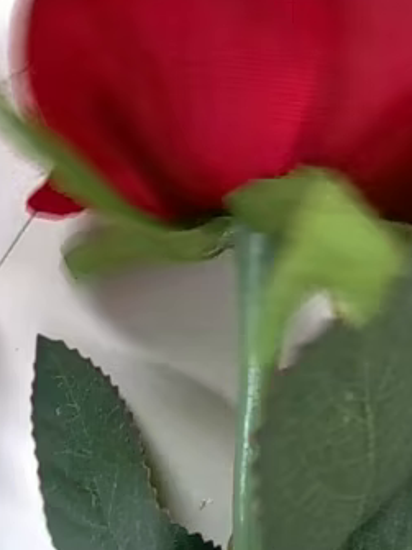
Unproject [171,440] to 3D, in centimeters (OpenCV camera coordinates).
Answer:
(-0.6, 2.9, 11.6)

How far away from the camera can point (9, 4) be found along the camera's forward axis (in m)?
0.129

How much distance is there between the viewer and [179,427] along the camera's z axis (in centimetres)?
11.6

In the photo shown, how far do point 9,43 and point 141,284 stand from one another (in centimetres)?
5.5

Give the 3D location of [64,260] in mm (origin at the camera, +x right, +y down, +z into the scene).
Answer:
(-26, -3, 121)

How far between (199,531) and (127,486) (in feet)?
0.063

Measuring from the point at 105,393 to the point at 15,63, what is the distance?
66mm

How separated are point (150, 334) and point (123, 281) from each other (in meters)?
0.011

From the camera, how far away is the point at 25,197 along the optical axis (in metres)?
0.124

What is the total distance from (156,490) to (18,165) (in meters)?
0.066

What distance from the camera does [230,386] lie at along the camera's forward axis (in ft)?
0.381

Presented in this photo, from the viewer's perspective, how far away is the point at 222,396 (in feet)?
0.380

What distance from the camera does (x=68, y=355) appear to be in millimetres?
116

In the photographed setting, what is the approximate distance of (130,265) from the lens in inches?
4.74

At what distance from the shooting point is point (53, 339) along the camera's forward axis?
0.393 feet

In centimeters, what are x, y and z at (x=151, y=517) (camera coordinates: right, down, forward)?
(-0.8, 3.8, 10.2)

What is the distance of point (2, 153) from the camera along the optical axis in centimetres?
12.5
